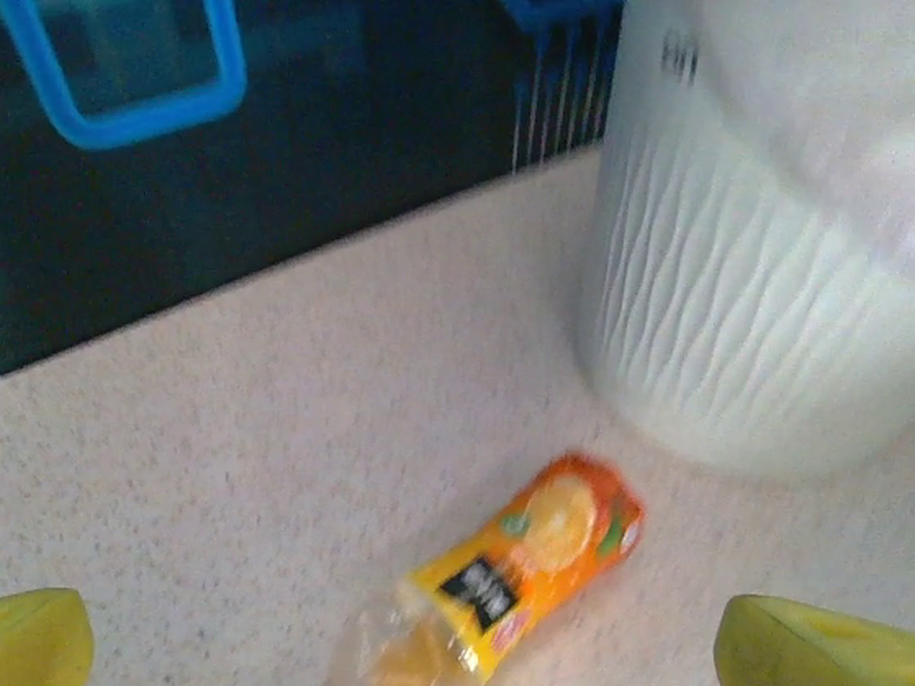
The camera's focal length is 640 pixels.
By how much, and which way, is the bottle @ x=500, y=598 off to the side of the gripper (meters)?
Close to 0.046 meters right.
What's the remaining forward stroke to the bottle @ x=500, y=598 (meters)?
0.152 meters more.
